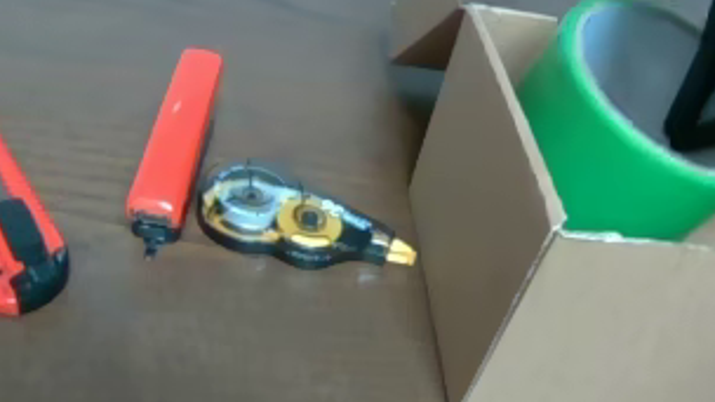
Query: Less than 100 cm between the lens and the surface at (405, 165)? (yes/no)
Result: yes
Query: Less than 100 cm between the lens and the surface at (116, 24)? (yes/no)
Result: yes
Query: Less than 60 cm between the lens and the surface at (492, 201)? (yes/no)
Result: yes
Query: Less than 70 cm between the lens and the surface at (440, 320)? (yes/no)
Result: yes
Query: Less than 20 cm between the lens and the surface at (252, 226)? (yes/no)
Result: no
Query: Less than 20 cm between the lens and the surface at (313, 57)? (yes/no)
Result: no
